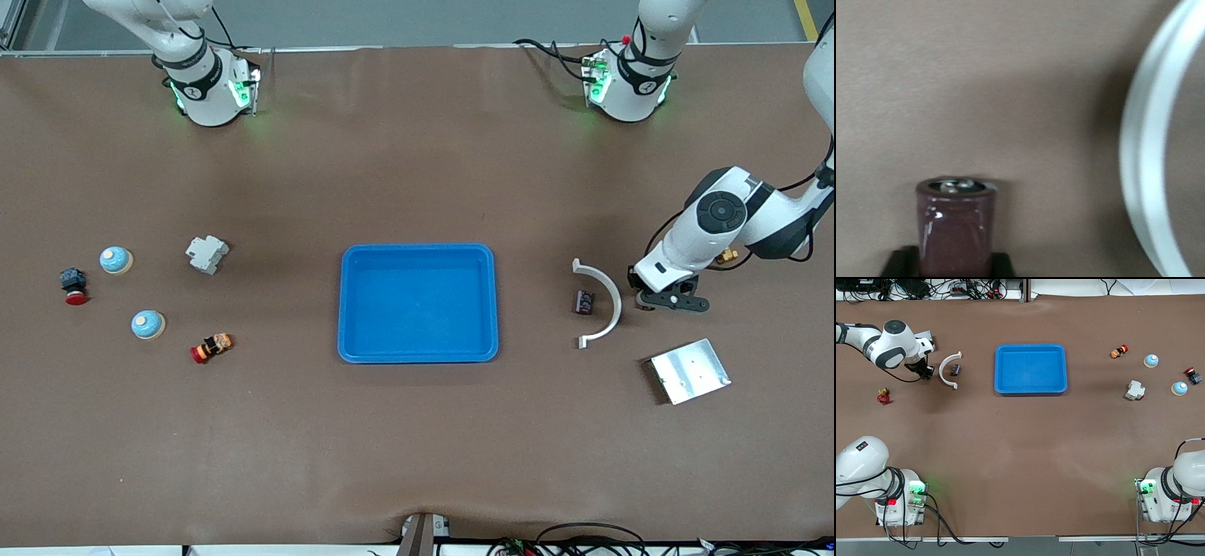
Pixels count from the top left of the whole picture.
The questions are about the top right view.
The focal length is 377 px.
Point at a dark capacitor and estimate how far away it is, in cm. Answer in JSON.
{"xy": [956, 266], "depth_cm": 12.9}
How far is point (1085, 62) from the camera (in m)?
0.142
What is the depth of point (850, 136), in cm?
15.6
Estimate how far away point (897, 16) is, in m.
0.148
